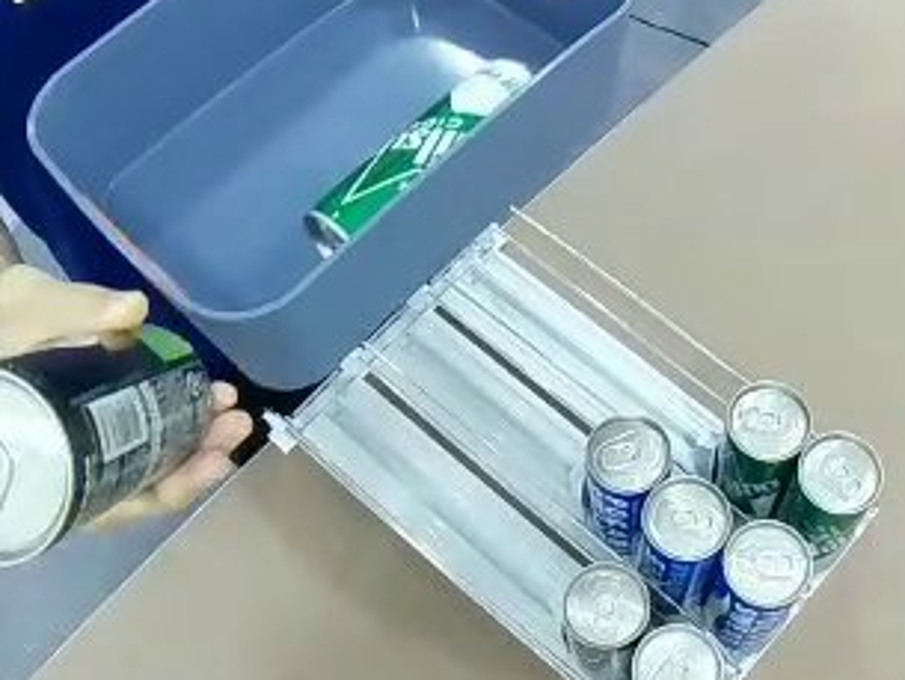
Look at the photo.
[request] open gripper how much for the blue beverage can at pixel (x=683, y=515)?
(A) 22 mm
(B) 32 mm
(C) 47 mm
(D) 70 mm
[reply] (C) 47 mm
